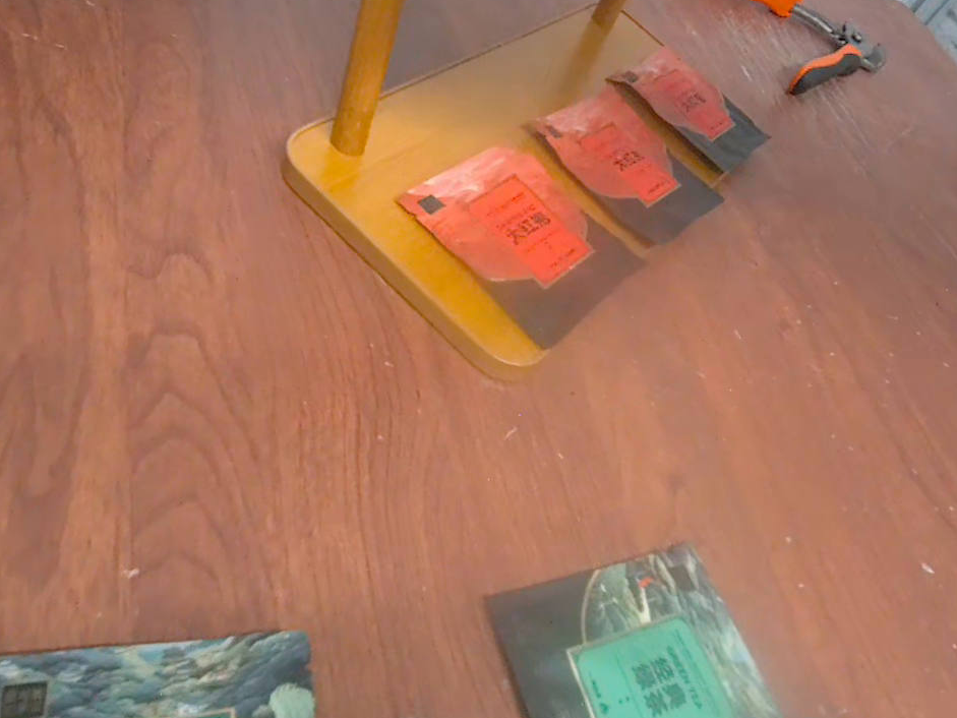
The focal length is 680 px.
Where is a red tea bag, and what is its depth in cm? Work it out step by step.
Pixel: (604, 143)
Endpoints: (569, 107), (685, 226)
Size in pixels = sqrt((685 - 569)^2 + (226 - 107)^2) = 166 px
Physical size: about 8.5 cm
Depth = focal length * physical size / size in pixels = 680 * 8.5 / 166 = 34.8 cm
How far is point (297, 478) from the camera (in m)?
0.220
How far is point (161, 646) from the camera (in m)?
0.181
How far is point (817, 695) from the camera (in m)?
0.246
